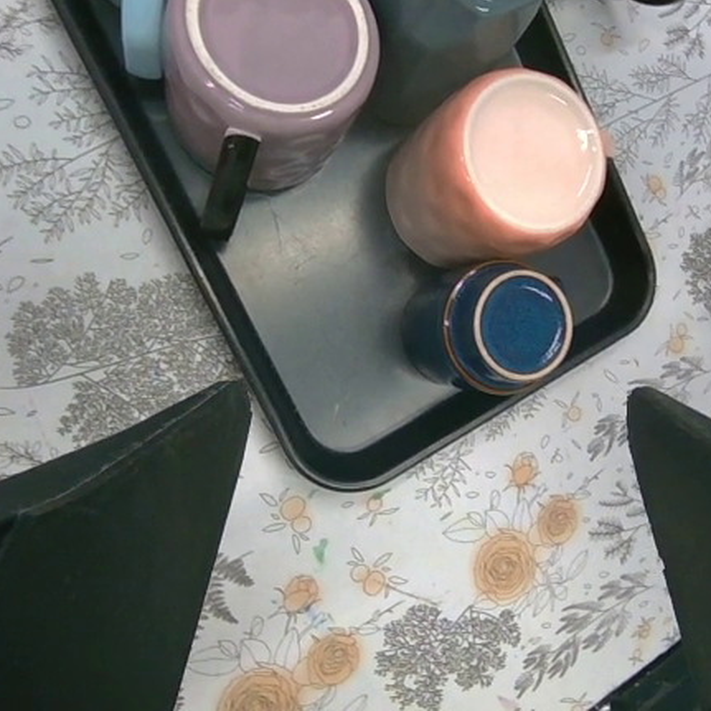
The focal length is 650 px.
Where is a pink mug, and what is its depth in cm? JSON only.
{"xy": [500, 174], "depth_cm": 28.0}
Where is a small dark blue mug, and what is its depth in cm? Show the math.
Location: (485, 330)
Endpoints: (475, 389), (501, 261)
Apparent span = sqrt((501 - 475)^2 + (389 - 261)^2) = 131 px
True span: about 6.0 cm
Depth = focal length * true span / apparent span = 650 * 6.0 / 131 = 29.8 cm
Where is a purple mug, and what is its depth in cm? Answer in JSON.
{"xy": [269, 25], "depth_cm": 25.1}
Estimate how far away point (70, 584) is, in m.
0.080
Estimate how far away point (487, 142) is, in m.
0.279
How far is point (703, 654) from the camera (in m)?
0.106
